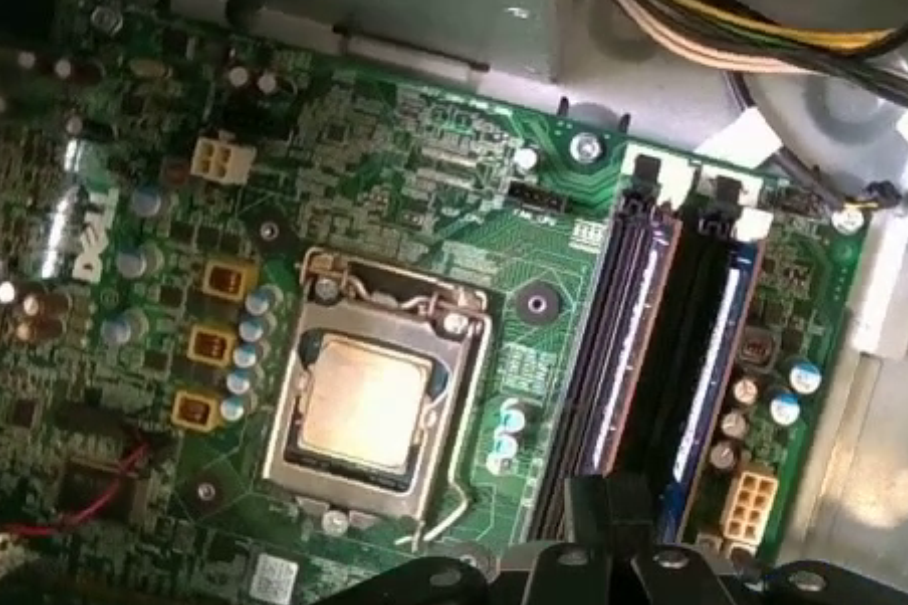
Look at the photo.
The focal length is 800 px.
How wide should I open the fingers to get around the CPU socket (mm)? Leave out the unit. 49
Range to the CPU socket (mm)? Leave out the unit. 210
